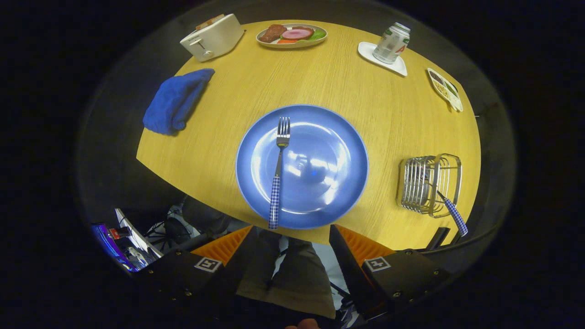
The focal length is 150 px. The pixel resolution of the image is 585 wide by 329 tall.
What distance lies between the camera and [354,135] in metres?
0.214

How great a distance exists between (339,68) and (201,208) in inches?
31.88

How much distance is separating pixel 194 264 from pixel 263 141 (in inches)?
8.65

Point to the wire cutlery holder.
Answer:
[422,183]

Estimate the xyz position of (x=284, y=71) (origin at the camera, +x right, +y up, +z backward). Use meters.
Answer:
(-0.025, 0.244, -0.256)

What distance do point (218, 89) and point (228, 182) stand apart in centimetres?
24.8

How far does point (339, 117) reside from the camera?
0.213 m

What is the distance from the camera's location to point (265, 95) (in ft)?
0.840

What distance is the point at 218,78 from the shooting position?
0.267 metres

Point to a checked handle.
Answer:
[456, 217]

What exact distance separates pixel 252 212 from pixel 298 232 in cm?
9.1

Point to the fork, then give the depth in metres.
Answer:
(277, 178), 0.226 metres

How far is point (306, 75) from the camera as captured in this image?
25.3 cm

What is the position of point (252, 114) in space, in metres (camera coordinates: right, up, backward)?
(-0.083, 0.121, -0.255)

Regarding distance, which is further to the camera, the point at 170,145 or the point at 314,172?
the point at 170,145

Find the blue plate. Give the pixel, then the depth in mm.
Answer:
[338, 137], 232 mm

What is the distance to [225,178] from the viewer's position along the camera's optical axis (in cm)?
25.3

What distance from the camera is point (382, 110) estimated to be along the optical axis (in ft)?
0.785

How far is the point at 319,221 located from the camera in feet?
0.710

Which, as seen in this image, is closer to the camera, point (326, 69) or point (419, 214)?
point (419, 214)

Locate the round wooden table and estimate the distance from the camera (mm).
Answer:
[347,91], 246 mm
